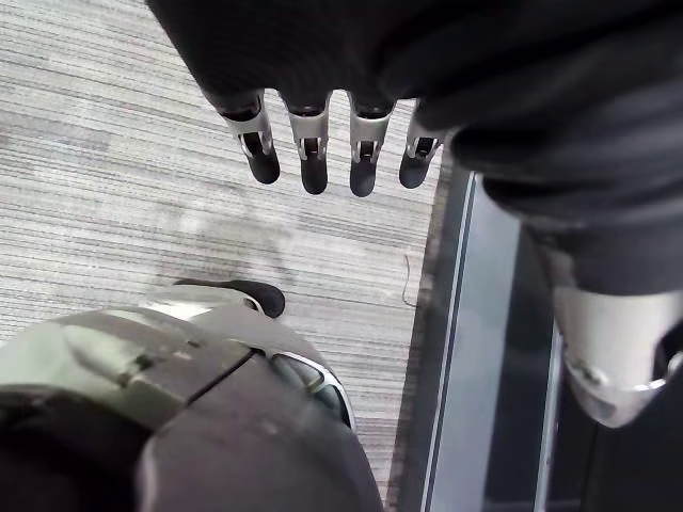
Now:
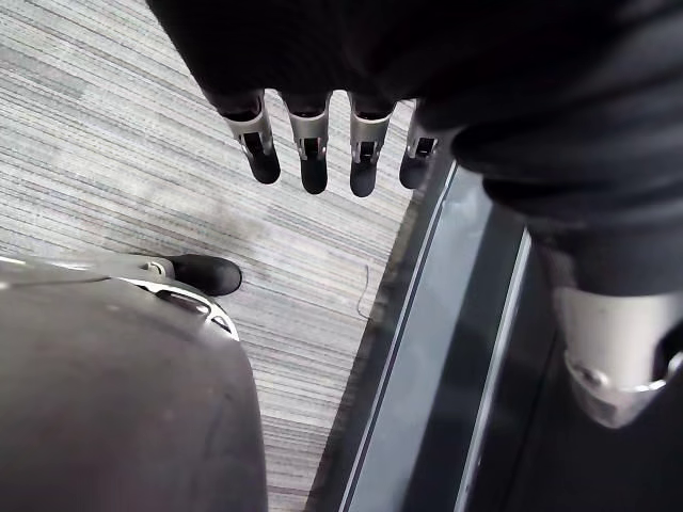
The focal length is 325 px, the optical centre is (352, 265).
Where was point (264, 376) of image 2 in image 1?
hidden
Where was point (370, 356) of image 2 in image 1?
[425, 344]
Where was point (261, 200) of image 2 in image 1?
[291, 210]
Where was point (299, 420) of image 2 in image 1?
[367, 416]
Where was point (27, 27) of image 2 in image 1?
[45, 93]
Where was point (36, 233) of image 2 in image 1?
[95, 283]
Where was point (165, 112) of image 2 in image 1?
[187, 146]
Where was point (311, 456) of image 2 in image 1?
[383, 448]
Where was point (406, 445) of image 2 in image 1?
[478, 426]
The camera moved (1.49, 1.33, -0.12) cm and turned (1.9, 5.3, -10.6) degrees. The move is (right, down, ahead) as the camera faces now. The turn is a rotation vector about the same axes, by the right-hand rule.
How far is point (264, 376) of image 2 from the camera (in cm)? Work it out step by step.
Same point in image 1: hidden, so can't triangulate
Depth ≈ 57.5 cm
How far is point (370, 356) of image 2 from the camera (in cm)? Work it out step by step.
Same point in image 1: (425, 344)
Lens distortion: small
Without the rotation = (425, 344) rotated by (-1.9, -5.3, 10.6) degrees = (378, 364)
Disparity in x = 378 - 370 = 8 px, too small to triangulate
Depth ≈ 63.6 cm
